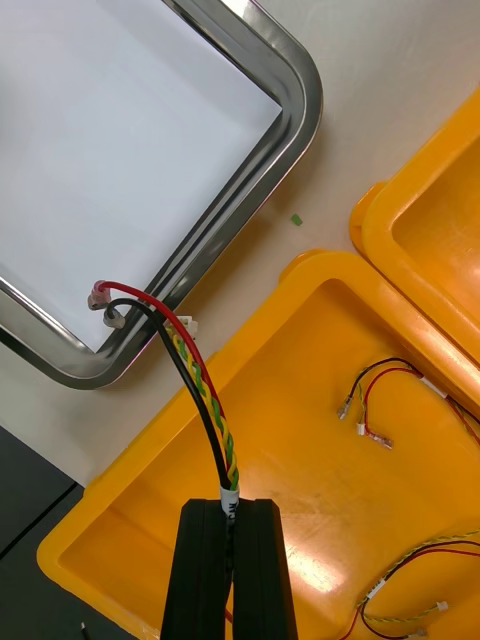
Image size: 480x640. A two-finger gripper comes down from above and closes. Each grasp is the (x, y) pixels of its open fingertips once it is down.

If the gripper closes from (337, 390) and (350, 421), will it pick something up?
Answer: No

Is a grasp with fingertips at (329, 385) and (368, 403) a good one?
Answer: Yes

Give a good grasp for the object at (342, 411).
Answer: [[332, 386], [366, 397]]

